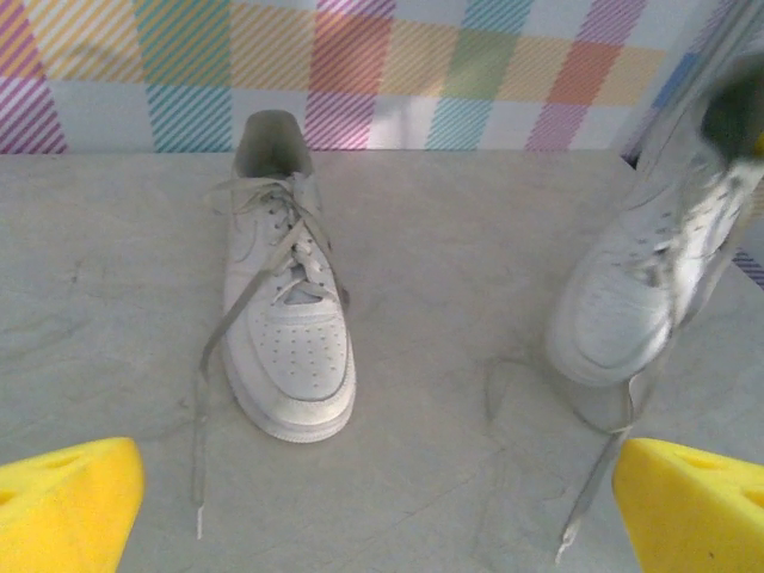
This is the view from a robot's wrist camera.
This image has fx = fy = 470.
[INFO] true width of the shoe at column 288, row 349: 90 mm
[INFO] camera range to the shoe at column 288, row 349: 332 mm
